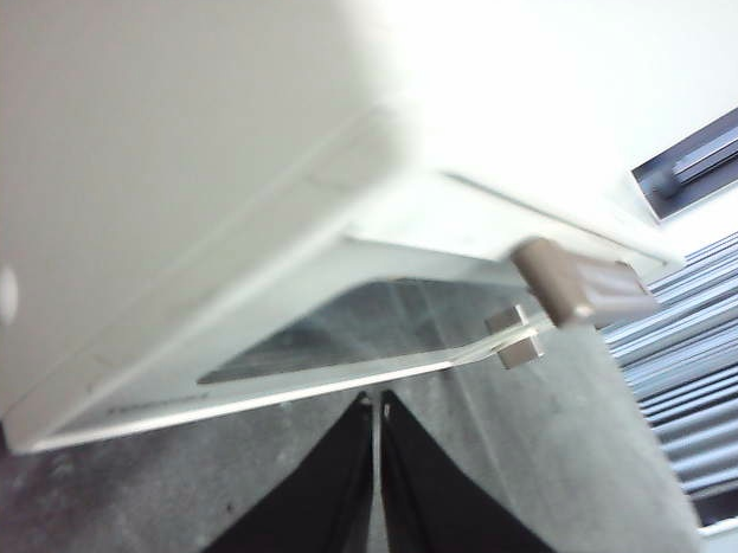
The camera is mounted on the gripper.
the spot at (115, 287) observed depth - 13 centimetres.
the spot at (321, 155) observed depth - 10 centimetres.
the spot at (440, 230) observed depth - 12 centimetres.
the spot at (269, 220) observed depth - 10 centimetres.
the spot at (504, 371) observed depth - 57 centimetres.
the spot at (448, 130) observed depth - 9 centimetres.
